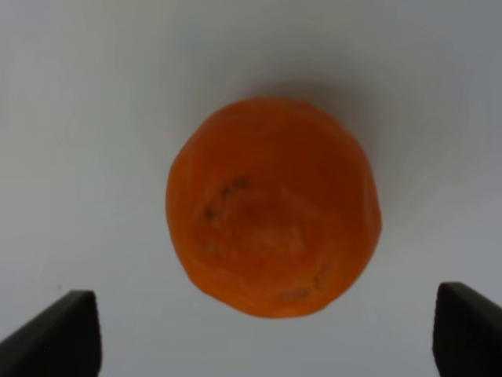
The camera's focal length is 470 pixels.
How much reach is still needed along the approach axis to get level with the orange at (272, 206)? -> 25 millimetres
